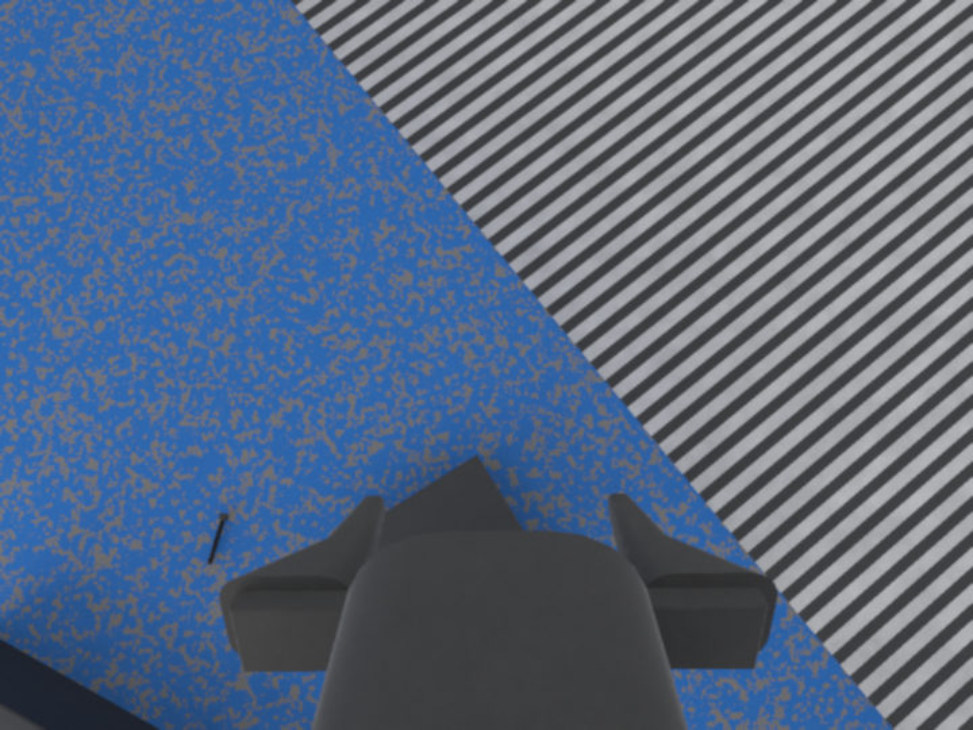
- Is the separation between the bolt and the tool tip below 40 centimetres?
- yes
- How far ahead of your fingertips is point (134,522), counting only the way the gripper faces?
- 14.1 centimetres
- Looking at the image, does point (393,414) sit to the right of the end effector?
- no
- Tell me the sideways distance I'd have to cover to line up with point (68,706).
- 20.8 centimetres left
- What's the planar correction from the current tool axis to point (134,522)?
- 19.5 centimetres left / 11.6 centimetres down
- Say whether I should move up or down, in my camera's view, to point at point (68,706).
- down
